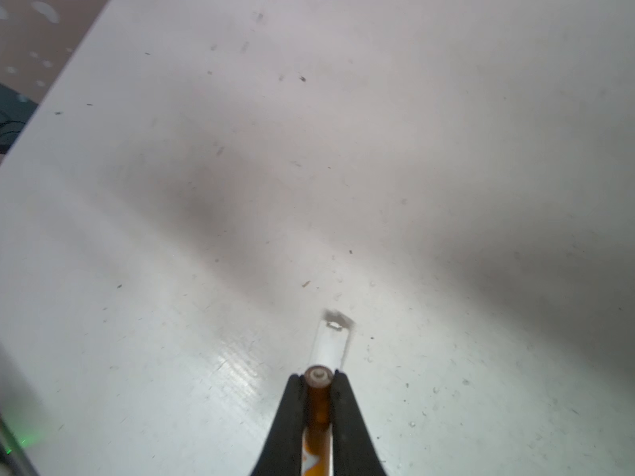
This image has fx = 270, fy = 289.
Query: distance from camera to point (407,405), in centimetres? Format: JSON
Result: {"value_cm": 20.0}
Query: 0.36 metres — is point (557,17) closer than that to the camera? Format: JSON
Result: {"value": true}
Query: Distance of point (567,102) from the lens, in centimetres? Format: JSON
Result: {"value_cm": 21.1}
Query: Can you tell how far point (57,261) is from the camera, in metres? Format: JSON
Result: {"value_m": 0.300}
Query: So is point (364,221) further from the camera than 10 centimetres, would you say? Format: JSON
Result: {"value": true}
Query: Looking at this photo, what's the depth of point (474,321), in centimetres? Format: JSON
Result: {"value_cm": 20.0}
